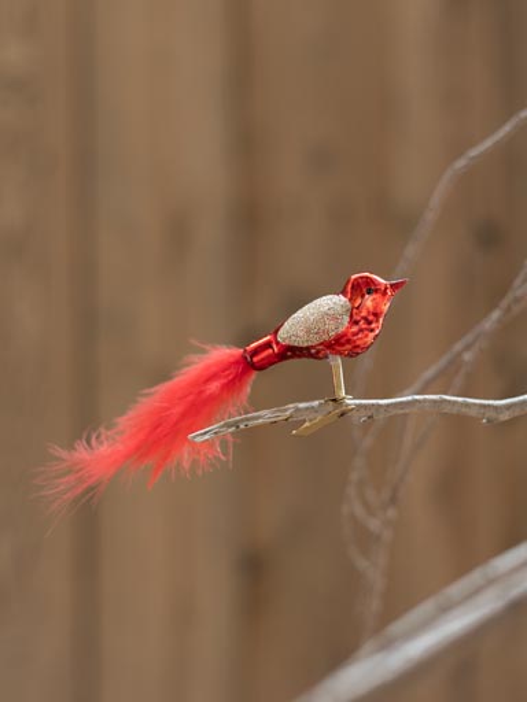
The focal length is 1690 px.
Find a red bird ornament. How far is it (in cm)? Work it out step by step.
Position in the image: (216, 394)
Edge pixels: (45, 492), (405, 281)
Apparent size = √((405 - 45)² + (492 - 281)²) = 417 px
Physical size ≈ 15.0 cm
Distance = focal length × physical size / apparent size = 1690 × 15.0 / 417 = 60.8 cm
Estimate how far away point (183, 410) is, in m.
0.614
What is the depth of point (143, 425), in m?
0.608
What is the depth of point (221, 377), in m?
0.618
